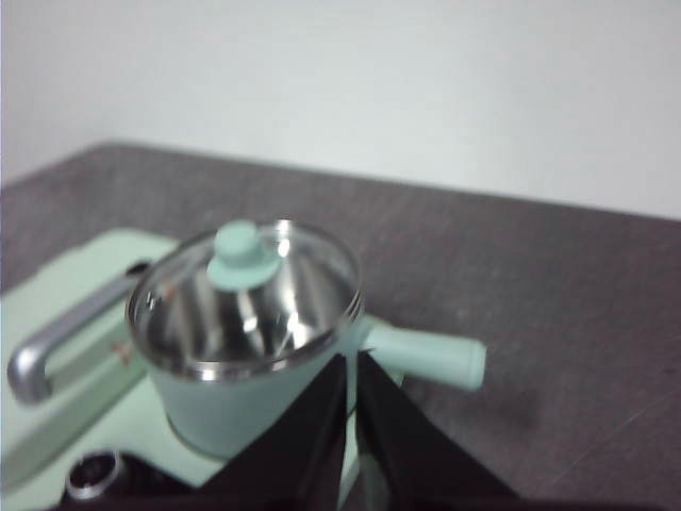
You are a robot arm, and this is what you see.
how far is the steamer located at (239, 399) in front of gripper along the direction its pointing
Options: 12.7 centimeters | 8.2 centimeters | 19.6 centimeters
12.7 centimeters
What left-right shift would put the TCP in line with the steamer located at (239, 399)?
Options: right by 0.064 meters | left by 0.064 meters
left by 0.064 meters
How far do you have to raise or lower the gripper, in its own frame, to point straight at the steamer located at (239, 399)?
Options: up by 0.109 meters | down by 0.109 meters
down by 0.109 meters
